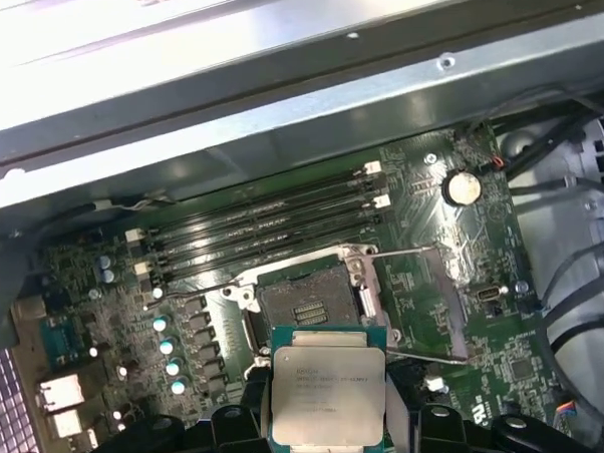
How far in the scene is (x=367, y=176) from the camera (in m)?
0.246

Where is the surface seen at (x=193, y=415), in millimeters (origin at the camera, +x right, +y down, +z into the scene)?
(-70, 122, 254)

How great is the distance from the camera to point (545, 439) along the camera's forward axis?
9.7cm

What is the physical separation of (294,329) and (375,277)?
4.07 inches

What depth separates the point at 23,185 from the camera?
0.339ft

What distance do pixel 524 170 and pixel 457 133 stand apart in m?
0.055

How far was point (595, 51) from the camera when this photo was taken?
0.399 feet

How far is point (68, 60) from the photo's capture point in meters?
0.273

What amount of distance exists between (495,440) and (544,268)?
19.9 cm

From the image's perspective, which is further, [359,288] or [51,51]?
[51,51]

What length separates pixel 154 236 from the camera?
0.247m

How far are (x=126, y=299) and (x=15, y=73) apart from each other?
0.573 ft

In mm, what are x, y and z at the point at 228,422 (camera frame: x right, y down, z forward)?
(-20, 54, 109)

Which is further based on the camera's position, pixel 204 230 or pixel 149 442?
pixel 204 230

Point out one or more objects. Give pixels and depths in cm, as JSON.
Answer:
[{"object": "open black socket", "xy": [306, 301], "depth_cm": 25.0}, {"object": "cpu", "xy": [326, 392], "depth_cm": 14.9}]

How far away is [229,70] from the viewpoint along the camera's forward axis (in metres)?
0.101

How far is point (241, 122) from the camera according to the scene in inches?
4.05

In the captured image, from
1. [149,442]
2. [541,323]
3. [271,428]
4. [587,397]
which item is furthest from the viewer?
[587,397]
